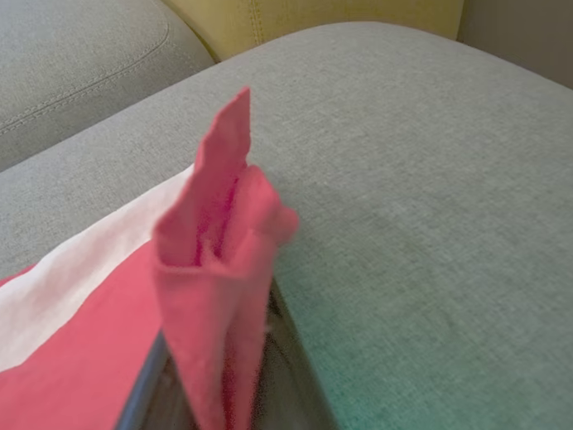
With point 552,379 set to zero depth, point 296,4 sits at 267 mm.
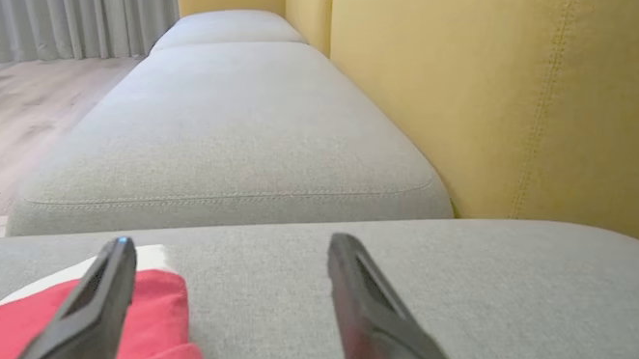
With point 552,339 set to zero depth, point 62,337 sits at -218 mm.
